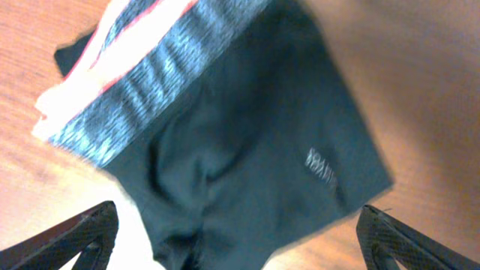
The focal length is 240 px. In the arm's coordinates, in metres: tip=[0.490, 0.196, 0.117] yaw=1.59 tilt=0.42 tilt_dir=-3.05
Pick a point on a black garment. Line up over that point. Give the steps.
Black garment: pixel (227, 179)
Going straight down, the gripper lands at: (243, 172)
Gap right in the image ≈ -0.014 m
Gap up in the image ≈ -0.007 m
Image right, in the arm's axes = (cos(yaw), sin(yaw)) = (cos(1.59), sin(1.59)) = (-0.019, 1.000)
Image up, in the arm's axes = (-sin(yaw), cos(yaw)) = (-1.000, -0.019)
Move = gap right × image right + gap up × image up = -0.014 × (-0.019, 1.000) + (-0.007) × (-1.000, -0.019) = (0.007, -0.014) m
Goal = tip + move = (0.490, 0.196) + (0.007, -0.014) = (0.497, 0.182) m
Length of the move = √(0.007² + (-0.014)²) = 0.016 m
Already lined up (within 0.02 m)? 0.016 < 0.02, so yes
